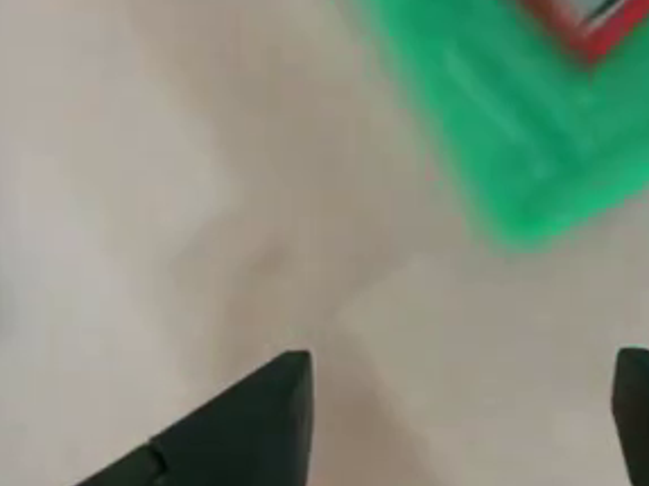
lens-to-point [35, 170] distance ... 10.1 inches
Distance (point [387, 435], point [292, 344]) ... 1.7 inches
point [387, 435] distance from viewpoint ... 9.2 inches
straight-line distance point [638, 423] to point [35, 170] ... 8.7 inches
